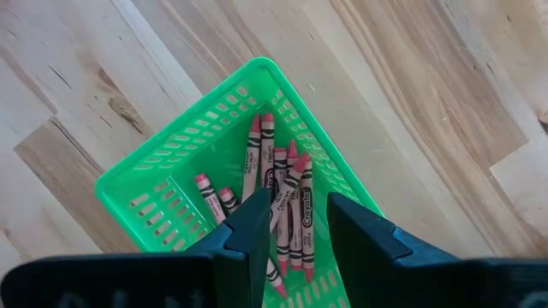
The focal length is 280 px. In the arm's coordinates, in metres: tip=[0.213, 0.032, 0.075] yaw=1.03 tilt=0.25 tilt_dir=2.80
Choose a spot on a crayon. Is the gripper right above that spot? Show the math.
Crayon: pixel (306, 202)
Where the gripper would land: (301, 170)
Offset right in the picture ≈ 0.004 m
Offset up in the picture ≈ -0.023 m
Picture right, in the arm's axes = (cos(yaw), sin(yaw)) = (cos(1.03), sin(1.03)) = (0.515, 0.857)
Picture up, in the arm's axes = (-sin(yaw), cos(yaw)) = (-0.857, 0.515)
Move = offset right * picture right + offset up * picture up = 0.004 * (0.515, 0.857) + (-0.023) * (-0.857, 0.515) = (0.022, -0.008) m
New position = tip + move = (0.213, 0.032) + (0.022, -0.008) = (0.235, 0.024) m
Length of the move = sqrt(0.022^2 + (-0.008)^2) = 0.023 m
Lined up (within 0.02 m)? 0.023 >= 0.02, so no
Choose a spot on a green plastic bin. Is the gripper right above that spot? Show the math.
Green plastic bin: pixel (149, 196)
Where the gripper would land: (301, 170)
Offset right in the picture ≈ -0.092 m
Offset up in the picture ≈ -0.013 m
Picture right, in the arm's axes = (cos(yaw), sin(yaw)) = (cos(1.03), sin(1.03)) = (0.515, 0.857)
Picture up, in the arm's axes = (-sin(yaw), cos(yaw)) = (-0.857, 0.515)
Move = offset right * picture right + offset up * picture up = -0.092 * (0.515, 0.857) + (-0.013) * (-0.857, 0.515) = (-0.036, -0.086) m
New position = tip + move = (0.213, 0.032) + (-0.036, -0.086) = (0.177, -0.054) m
Length of the move = sqrt((-0.036)^2 + (-0.086)^2) = 0.093 m
Lined up (within 0.02 m)? 0.093 >= 0.02, so no
